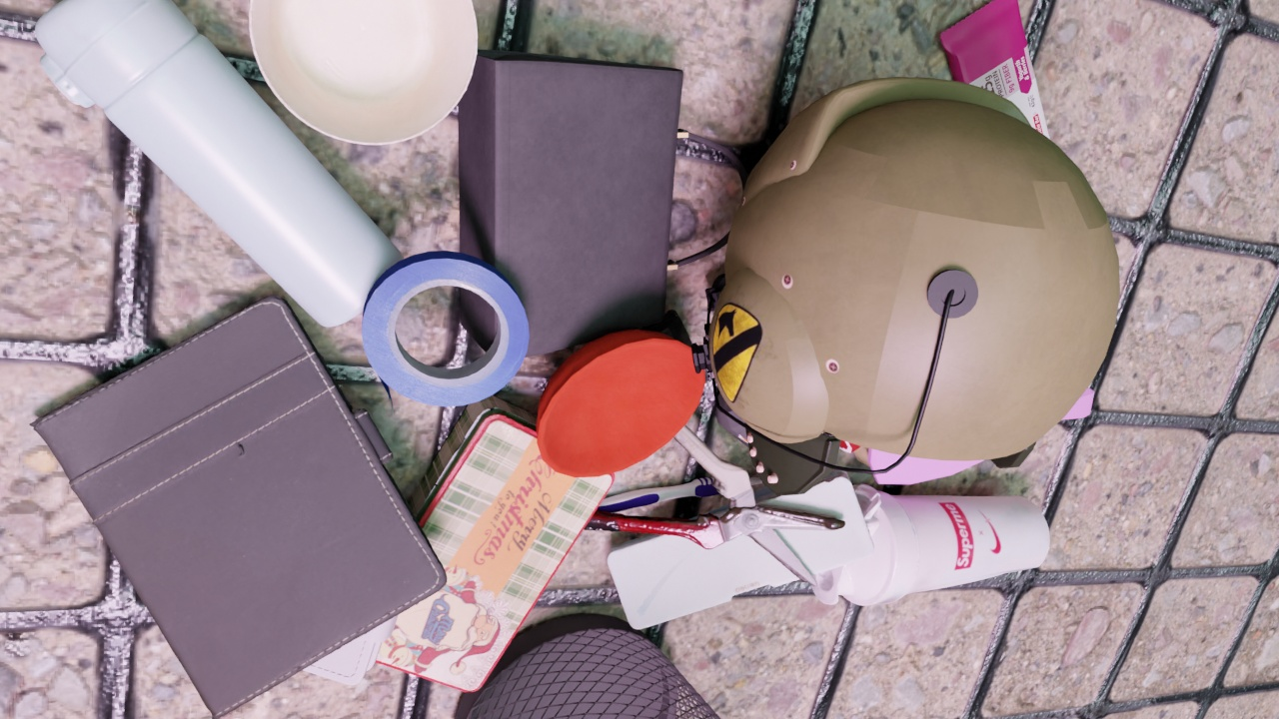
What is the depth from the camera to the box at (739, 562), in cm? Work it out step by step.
Edges: (617, 591), (862, 515)
Physical size across the view ≈ 19.7 cm
Size in pixels = √((862 - 617)² + (591 - 515)²) = 257 px
Focal length ≈ 920 px
Depth = focal length · physical size / size in pixels = 920 · 19.7 / 257 = 70.5 cm
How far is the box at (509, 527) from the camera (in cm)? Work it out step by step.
Edges: (532, 420), (376, 661)
Physical size across the view ≈ 20.6 cm
Size in pixels = √((532 - 376)² + (661 - 420)²) = 287 px
Depth = focal length · physical size / size in pixels = 920 · 20.6 / 287 = 66.0 cm
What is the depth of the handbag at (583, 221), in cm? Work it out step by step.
Edges: (552, 56), (552, 353)
Physical size across the view ≈ 19.3 cm
Size in pixels = 353 - 56 = 297 px
Depth = focal length · physical size / size in pixels = 920 · 19.3 / 297 = 59.8 cm
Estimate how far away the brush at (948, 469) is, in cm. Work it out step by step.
Edges: (868, 464), (1093, 402)
Physical size across the view ≈ 20.1 cm
Size in pixels = √((1093 - 868)² + (464 - 402)²) = 233 px
Depth = focal length · physical size / size in pixels = 920 · 20.1 / 233 = 79.4 cm
